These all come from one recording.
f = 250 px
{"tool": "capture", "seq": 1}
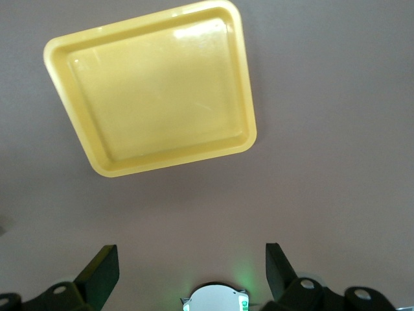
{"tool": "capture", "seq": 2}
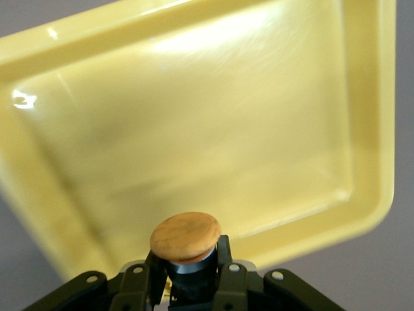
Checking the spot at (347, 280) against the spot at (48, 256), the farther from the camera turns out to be the spot at (347, 280).
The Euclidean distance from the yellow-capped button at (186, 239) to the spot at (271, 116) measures 5.7 inches.
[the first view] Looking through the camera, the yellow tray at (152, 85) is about 18.2 inches away.
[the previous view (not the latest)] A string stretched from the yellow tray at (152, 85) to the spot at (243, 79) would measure 6.5 inches.
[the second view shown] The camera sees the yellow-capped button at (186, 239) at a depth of 5.2 inches.
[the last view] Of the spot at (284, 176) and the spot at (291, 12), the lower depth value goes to the spot at (291, 12).
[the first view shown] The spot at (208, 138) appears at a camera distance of 19.9 inches.
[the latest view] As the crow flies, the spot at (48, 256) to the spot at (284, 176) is 10.0 inches.
